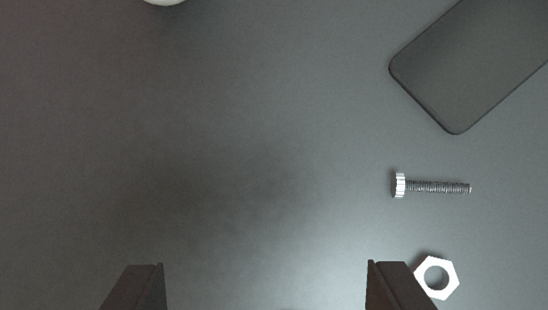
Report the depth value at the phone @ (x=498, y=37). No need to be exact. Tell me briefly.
Estimated at 30 cm.
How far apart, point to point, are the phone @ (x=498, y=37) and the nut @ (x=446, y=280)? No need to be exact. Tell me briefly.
Roughly 18 cm in a straight line.
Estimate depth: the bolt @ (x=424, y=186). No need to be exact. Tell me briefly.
Estimated at 27 cm.
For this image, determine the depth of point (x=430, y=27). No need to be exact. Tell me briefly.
Somewhere near 30 cm.
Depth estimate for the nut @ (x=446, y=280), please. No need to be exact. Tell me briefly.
I'd say 27 cm.
